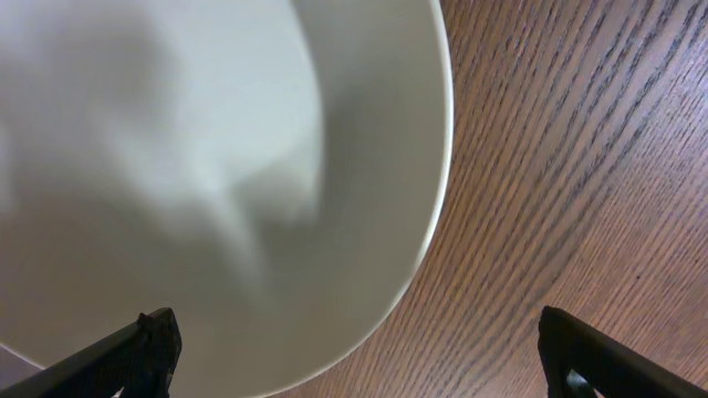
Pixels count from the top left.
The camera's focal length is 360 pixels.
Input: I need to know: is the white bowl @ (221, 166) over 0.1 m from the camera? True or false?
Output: True
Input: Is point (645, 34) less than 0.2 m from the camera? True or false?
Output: True
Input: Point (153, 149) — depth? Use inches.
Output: 6.1 in
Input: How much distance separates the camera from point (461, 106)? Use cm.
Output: 13.2 cm
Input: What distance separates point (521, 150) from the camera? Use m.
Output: 0.134 m
